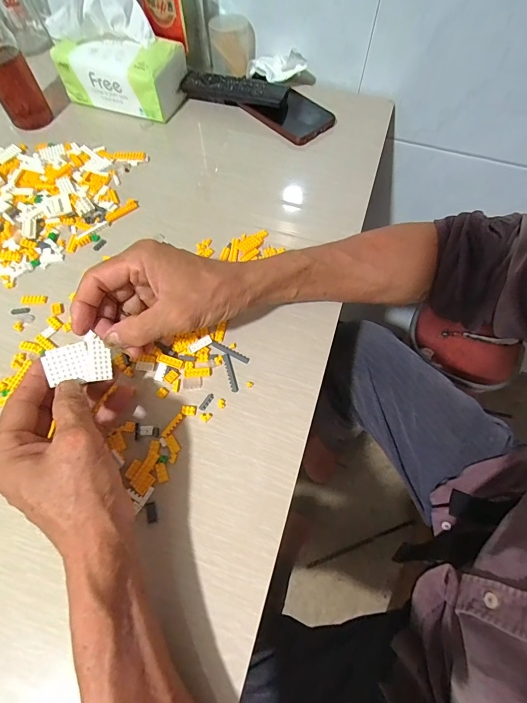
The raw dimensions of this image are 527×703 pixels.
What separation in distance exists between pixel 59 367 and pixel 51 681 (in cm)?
21.5

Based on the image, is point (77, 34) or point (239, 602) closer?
point (239, 602)

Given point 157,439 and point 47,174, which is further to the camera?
point 47,174

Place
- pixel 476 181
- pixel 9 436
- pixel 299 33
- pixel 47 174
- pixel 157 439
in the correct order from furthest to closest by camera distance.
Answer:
pixel 476 181
pixel 299 33
pixel 47 174
pixel 157 439
pixel 9 436

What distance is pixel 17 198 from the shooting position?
44.3 cm

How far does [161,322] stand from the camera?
0.910ft

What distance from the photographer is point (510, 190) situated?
1.995ft

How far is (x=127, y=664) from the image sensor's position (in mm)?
205

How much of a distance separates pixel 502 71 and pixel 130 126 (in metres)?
0.52

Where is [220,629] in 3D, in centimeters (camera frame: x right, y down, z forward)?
(-3.1, 19.9, 26.1)

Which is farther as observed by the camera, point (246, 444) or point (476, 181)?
point (476, 181)

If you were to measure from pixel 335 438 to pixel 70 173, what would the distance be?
1.968 ft

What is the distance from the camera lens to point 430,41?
0.48m

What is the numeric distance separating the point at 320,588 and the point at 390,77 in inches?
37.37

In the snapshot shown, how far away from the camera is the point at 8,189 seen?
0.45 metres

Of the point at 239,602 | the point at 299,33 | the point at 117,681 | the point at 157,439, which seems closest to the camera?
the point at 117,681

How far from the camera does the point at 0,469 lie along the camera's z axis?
22.5cm

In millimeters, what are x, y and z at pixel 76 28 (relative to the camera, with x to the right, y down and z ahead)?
(-237, -409, 460)

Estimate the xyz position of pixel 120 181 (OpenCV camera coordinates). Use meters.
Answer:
(-0.183, -0.216, 0.462)

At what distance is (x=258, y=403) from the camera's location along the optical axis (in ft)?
1.10

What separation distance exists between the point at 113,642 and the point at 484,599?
0.888 feet

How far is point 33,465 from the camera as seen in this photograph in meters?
0.22

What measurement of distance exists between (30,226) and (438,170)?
0.62m
